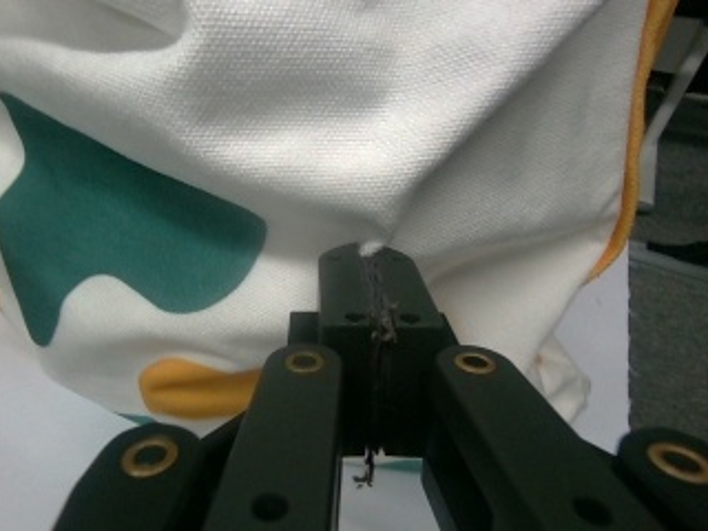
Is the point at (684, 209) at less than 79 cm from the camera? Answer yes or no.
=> No.
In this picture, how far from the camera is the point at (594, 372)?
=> 24.9 cm.
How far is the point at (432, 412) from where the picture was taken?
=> 7.9 cm.
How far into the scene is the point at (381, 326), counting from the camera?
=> 8.2 cm.
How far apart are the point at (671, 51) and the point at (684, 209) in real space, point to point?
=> 48.7 cm.
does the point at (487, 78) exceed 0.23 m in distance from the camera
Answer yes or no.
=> No.
